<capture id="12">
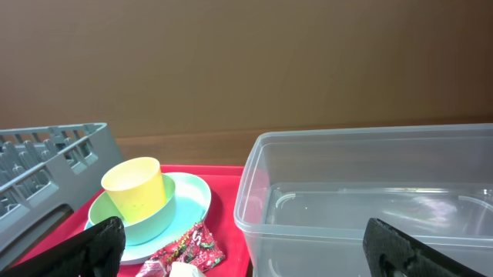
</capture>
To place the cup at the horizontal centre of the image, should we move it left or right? right
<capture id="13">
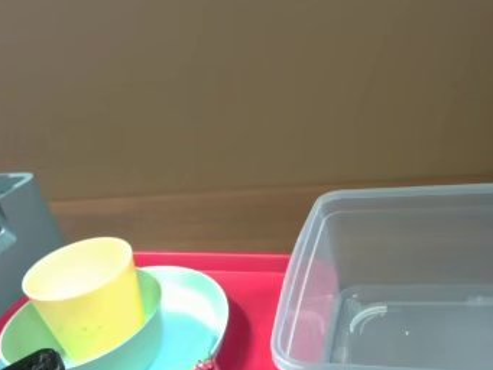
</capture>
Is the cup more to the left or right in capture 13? left
